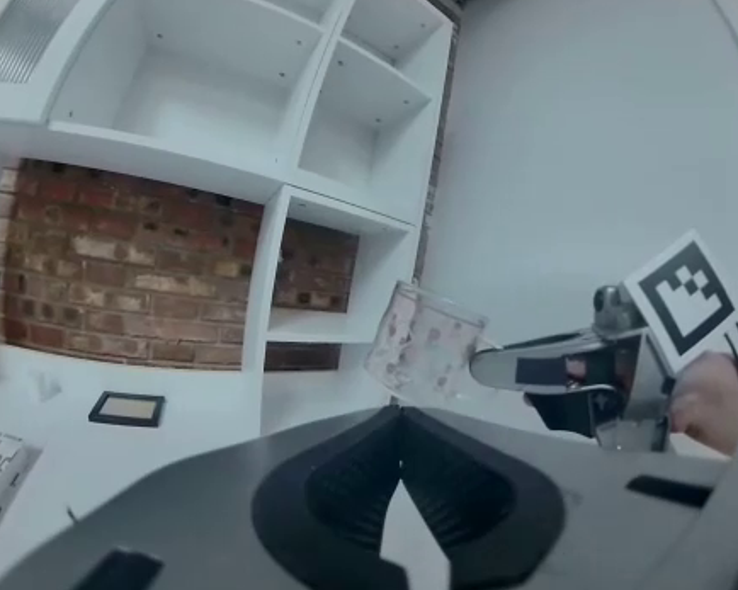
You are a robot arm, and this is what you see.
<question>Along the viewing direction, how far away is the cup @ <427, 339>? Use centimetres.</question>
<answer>19.2 centimetres.</answer>
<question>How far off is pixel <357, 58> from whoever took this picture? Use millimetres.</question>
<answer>428 millimetres.</answer>
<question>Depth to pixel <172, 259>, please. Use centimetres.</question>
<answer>58.2 centimetres.</answer>
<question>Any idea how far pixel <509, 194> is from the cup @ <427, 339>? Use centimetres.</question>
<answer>75.2 centimetres.</answer>
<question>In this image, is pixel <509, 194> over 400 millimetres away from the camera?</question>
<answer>Yes.</answer>
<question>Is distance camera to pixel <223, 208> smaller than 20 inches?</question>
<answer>No.</answer>
